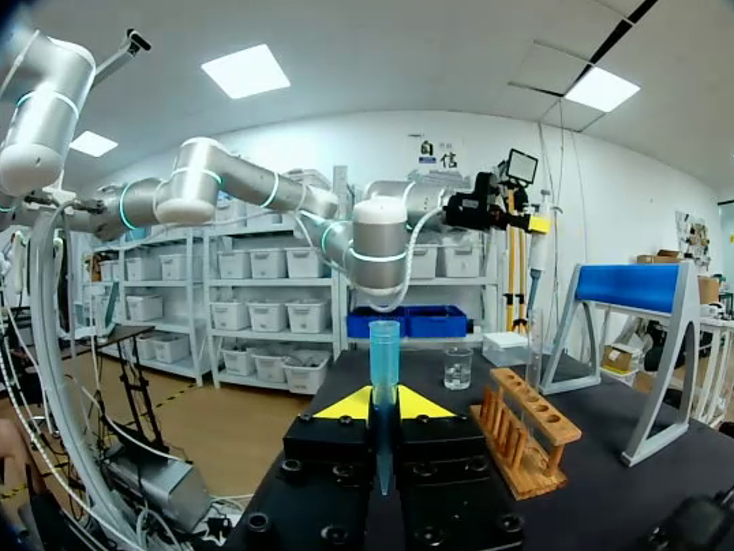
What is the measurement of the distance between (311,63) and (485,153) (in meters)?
1.79

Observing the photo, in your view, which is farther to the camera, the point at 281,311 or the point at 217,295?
the point at 217,295

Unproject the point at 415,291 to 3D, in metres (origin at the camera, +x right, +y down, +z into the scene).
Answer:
(0.431, 0.139, 2.545)

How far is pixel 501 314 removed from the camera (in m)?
1.95

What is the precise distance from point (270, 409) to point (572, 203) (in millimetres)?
3380

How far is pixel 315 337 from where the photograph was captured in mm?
2083

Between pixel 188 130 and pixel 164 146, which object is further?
pixel 164 146

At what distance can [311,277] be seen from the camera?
2.14 metres

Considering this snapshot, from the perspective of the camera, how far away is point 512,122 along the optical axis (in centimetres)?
242.8

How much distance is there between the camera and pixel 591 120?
6.637 feet

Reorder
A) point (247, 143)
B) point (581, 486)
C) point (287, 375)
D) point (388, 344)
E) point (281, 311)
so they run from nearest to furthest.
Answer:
point (388, 344), point (581, 486), point (287, 375), point (281, 311), point (247, 143)

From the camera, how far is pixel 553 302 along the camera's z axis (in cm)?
239.2

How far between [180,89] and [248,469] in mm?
2952

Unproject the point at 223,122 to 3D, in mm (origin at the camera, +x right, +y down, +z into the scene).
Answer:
(-1590, -1670, 2529)

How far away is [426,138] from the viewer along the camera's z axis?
2518 millimetres

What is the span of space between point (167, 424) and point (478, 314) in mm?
2720

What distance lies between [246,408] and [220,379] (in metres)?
0.53

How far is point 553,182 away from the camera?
7.849ft

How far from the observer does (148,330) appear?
1223 millimetres

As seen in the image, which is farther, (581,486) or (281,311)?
(281,311)

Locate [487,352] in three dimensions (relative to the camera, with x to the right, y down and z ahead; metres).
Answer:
(0.341, 0.218, 0.746)

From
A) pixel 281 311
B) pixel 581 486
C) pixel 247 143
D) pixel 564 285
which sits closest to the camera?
pixel 581 486

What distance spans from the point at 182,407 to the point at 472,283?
2413mm
